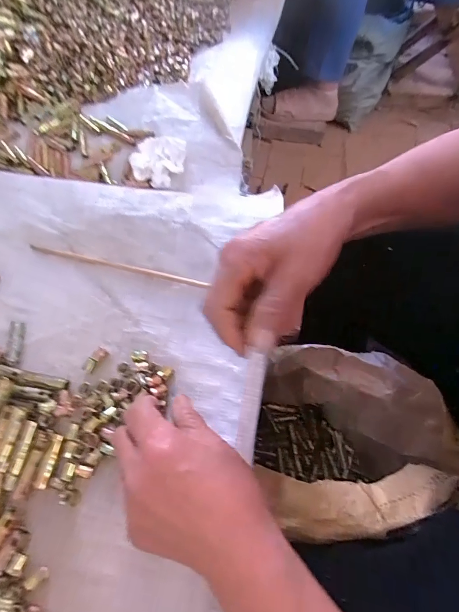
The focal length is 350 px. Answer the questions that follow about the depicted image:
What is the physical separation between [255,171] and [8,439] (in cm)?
100.4

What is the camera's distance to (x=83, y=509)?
0.269 m

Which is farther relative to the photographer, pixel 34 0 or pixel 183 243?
pixel 34 0

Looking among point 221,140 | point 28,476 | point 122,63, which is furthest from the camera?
point 122,63

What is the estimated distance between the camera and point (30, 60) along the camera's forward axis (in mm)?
495

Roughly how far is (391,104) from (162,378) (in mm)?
1338

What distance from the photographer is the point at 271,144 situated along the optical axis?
111.4 centimetres

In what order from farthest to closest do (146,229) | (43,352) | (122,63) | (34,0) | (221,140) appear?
(34,0) → (122,63) → (221,140) → (146,229) → (43,352)

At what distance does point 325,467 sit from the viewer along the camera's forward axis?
49.1 cm

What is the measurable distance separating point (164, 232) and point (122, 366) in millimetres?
143

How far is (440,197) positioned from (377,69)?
1.122 metres

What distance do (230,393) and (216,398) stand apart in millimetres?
13

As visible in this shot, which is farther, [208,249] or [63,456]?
[208,249]

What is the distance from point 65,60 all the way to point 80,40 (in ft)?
0.112

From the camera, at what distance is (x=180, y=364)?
315mm

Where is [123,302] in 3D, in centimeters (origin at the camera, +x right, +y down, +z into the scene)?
(-10.5, -0.4, 34.4)

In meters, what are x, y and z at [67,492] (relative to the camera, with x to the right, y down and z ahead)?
(-0.125, 0.144, 0.269)

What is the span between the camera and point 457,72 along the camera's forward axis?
1337 millimetres

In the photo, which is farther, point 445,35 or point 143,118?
point 445,35

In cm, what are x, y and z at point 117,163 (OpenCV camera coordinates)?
(-14.3, -18.2, 44.3)

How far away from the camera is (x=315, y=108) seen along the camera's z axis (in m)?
1.111

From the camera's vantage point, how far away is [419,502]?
358 mm

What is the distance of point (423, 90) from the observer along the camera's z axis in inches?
48.32
